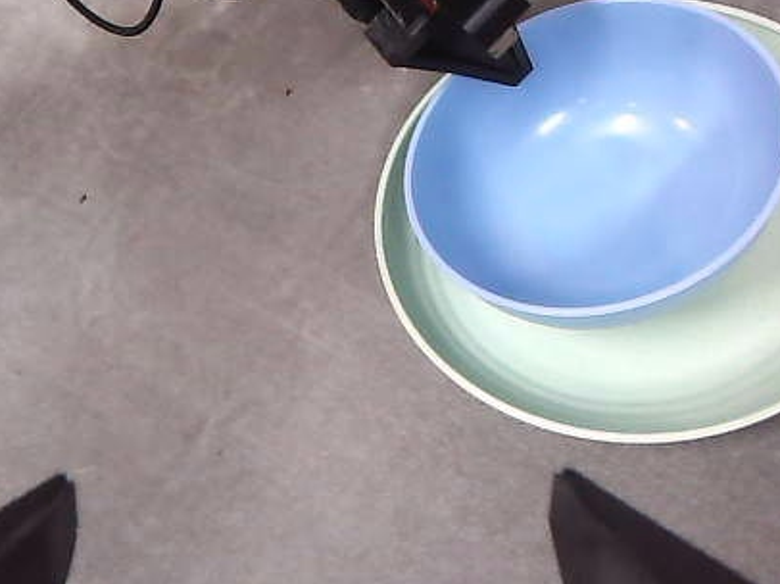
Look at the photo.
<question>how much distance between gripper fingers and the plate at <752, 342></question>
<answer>26 centimeters</answer>
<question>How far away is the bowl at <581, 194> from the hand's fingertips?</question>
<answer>28 centimeters</answer>
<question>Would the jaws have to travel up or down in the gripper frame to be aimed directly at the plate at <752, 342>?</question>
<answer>down</answer>
